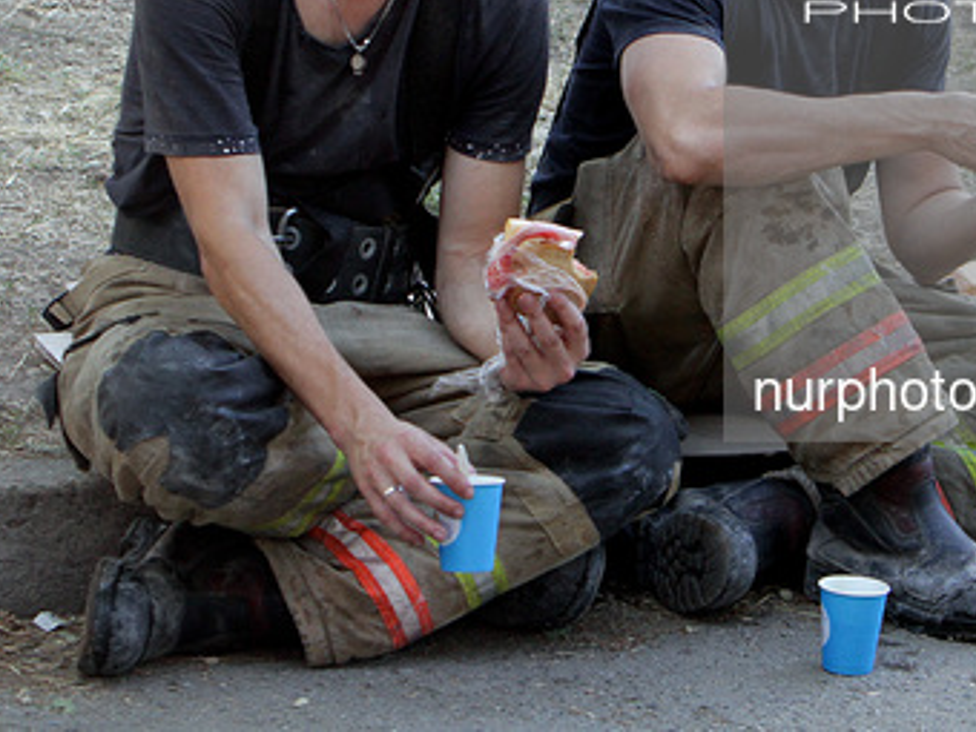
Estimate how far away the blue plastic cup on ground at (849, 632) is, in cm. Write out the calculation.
Endpoints: (852, 575), (852, 676)
Actual span ~ 13.8 cm
Span in pixels = 676 - 575 = 101 px
Focal length ~ 4030 px
Distance from the camera = focal length * actual span / span in pixels = 4030 * 13.8 / 101 = 550.6 cm
